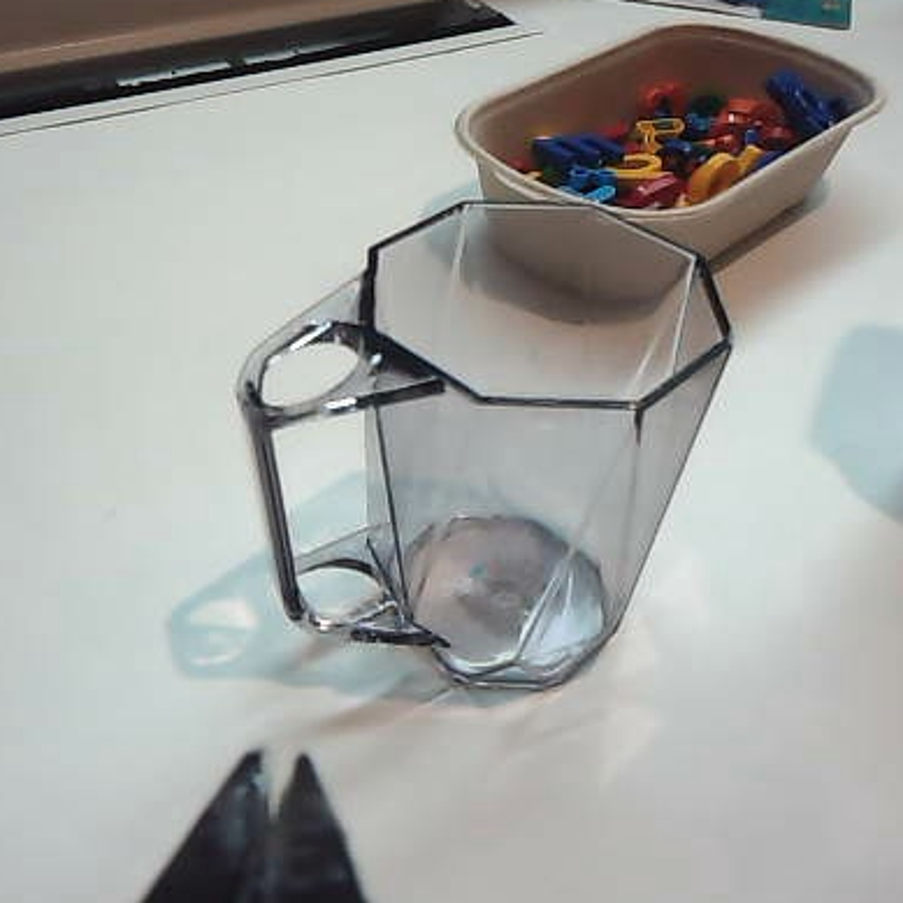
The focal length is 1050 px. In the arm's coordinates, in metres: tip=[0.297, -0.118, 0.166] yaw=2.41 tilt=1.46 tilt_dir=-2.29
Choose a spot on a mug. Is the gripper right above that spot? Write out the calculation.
Mug: at (535, 349)
Going straight down, the gripper lands: below the picture
Error right in the picture ~ 0.045 m
Error up in the picture ~ 0.170 m
Picture right, in the arm's axes = (cos(yaw), sin(yaw)) = (cos(2.41), sin(2.41)) = (-0.744, 0.668)
Picture up, in the arm's axes = (-sin(yaw), cos(yaw)) = (-0.668, -0.744)
Move = error right * picture right + error up * picture up = 0.045 * (-0.744, 0.668) + 0.170 * (-0.668, -0.744) = (-0.147, -0.096) m
Target = tip + move = (0.297, -0.118) + (-0.147, -0.096) = (0.150, -0.214) m
Distance to move = sqrt((-0.147)**2 + (-0.096)**2) = 0.176 m
Lined up (within 0.02 m)? 0.176 >= 0.02, so no
